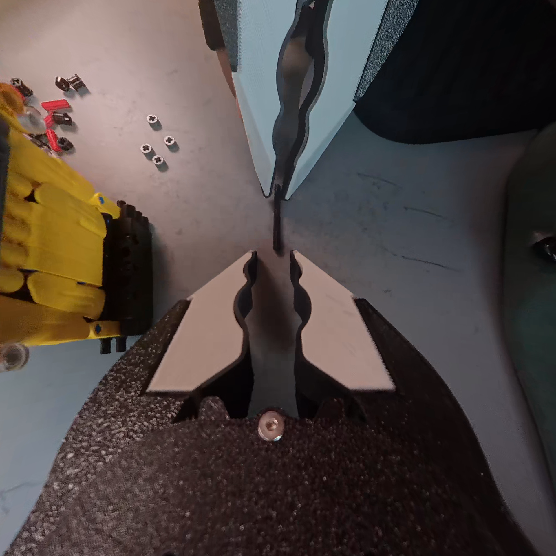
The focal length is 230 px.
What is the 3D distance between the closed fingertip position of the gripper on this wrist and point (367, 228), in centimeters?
6.7

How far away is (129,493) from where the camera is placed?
0.04 meters

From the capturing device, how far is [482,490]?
1.82 inches

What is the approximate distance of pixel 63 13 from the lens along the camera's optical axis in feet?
0.59

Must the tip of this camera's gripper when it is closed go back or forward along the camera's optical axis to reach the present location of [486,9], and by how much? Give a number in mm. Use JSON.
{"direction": "forward", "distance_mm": 26}

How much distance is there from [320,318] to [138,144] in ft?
0.58

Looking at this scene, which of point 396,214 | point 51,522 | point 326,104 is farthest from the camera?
point 396,214

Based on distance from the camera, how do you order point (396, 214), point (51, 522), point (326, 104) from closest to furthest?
point (51, 522), point (326, 104), point (396, 214)

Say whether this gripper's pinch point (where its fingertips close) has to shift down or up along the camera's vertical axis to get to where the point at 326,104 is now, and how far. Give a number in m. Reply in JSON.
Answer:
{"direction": "up", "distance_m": 0.076}

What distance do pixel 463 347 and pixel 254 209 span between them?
0.17 m

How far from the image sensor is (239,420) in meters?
0.05

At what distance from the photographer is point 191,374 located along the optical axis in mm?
67

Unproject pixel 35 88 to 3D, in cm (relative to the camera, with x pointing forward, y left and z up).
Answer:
(16.7, 17.4, 13.5)

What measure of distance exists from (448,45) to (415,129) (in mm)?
68

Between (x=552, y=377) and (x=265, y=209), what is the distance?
0.645ft

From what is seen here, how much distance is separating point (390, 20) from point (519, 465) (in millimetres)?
250

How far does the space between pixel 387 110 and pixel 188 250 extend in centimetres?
16.9

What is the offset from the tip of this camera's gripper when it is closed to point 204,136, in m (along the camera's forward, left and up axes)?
(0.017, 0.053, 0.088)

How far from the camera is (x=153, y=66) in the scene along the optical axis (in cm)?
17.7

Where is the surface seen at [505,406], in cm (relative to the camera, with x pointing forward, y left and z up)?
(14.7, -14.3, -8.1)

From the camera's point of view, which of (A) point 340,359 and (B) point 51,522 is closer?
(B) point 51,522

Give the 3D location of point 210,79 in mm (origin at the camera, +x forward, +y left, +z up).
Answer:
(178, 51, 152)

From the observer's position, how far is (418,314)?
155 millimetres

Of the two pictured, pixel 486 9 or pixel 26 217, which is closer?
pixel 26 217

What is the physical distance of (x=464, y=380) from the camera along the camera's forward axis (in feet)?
0.49

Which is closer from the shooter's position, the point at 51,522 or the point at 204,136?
the point at 51,522

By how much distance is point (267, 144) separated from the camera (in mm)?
129
